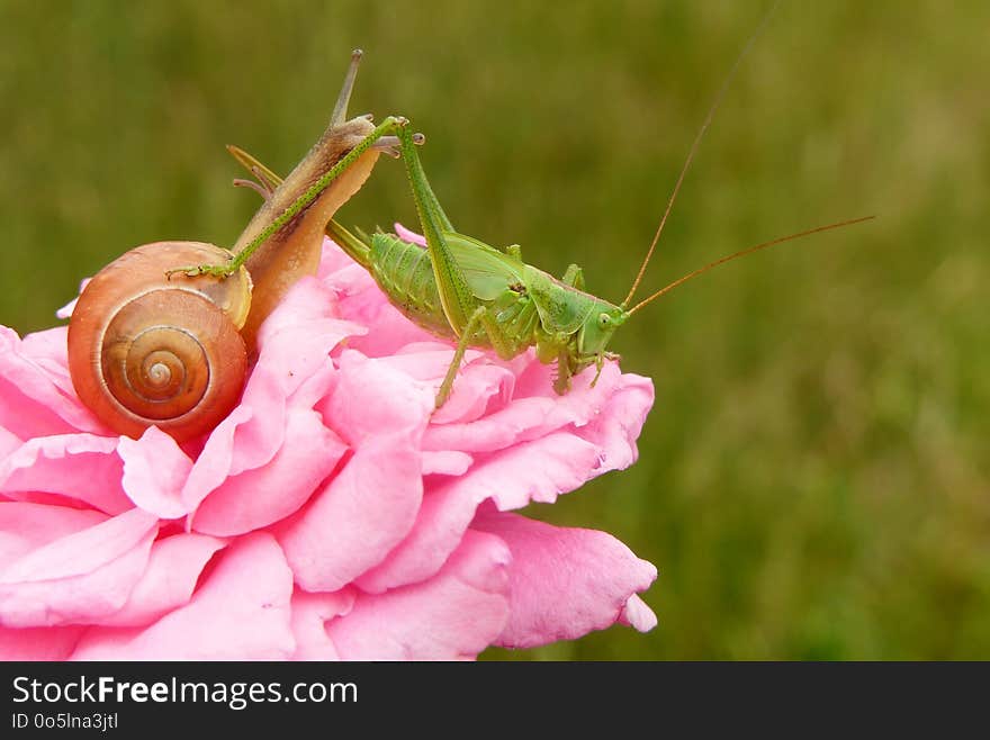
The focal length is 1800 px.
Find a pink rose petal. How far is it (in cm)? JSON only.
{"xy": [363, 478], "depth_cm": 18.2}
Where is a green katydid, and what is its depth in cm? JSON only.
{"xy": [485, 273], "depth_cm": 21.8}
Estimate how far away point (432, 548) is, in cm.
18.1
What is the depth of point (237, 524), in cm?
18.6
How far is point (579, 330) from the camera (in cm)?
21.5
